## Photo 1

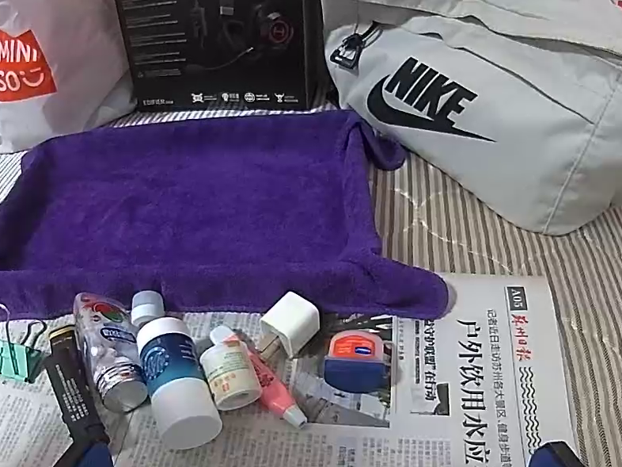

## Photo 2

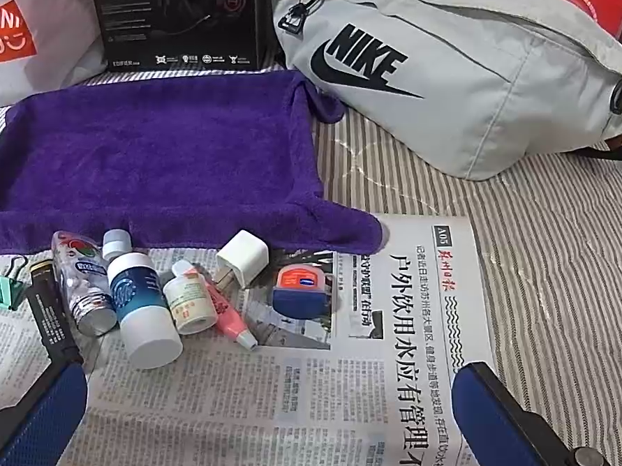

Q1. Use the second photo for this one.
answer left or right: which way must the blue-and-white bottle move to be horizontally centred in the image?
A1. right

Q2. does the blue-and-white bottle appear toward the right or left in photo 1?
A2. left

